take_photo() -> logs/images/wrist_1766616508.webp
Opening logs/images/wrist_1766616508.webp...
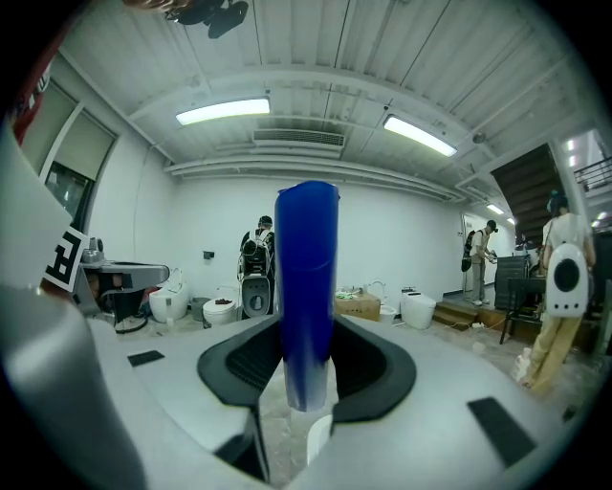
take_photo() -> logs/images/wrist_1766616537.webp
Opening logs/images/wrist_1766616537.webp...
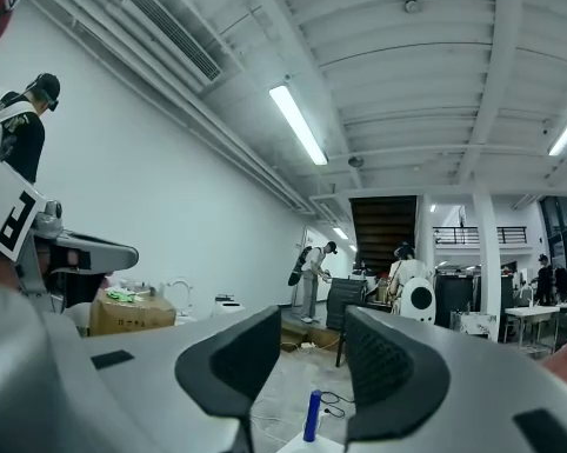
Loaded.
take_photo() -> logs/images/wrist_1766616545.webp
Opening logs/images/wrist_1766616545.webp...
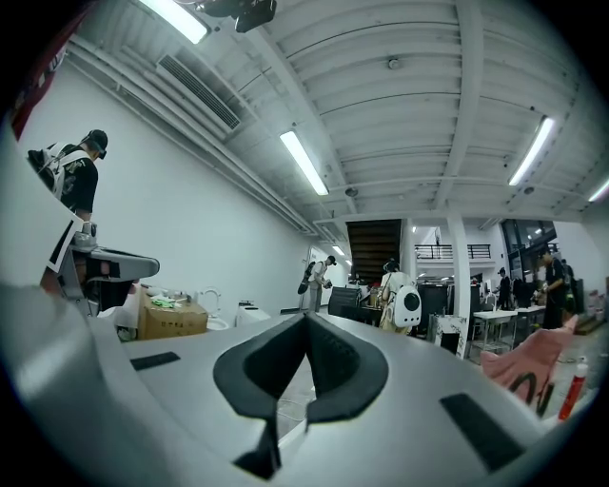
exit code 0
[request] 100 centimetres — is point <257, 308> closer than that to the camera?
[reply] no
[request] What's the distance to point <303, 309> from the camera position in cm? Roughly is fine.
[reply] around 426 centimetres
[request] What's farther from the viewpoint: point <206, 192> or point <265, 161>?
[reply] point <265, 161>
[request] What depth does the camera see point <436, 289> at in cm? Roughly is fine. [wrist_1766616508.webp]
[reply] around 245 centimetres
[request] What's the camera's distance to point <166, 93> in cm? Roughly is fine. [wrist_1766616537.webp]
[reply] around 147 centimetres
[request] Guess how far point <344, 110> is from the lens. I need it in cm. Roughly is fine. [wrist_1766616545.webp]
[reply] around 127 centimetres
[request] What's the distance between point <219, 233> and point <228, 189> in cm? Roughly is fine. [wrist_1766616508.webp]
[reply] around 84 centimetres
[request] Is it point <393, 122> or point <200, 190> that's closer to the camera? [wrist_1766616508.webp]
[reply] point <393, 122>
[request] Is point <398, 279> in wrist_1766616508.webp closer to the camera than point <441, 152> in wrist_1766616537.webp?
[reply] no
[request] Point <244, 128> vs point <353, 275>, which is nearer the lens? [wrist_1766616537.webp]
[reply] point <244, 128>
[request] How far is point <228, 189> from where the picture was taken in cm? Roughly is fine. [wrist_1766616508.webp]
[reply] around 241 centimetres
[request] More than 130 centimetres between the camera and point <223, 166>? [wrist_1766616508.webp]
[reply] yes
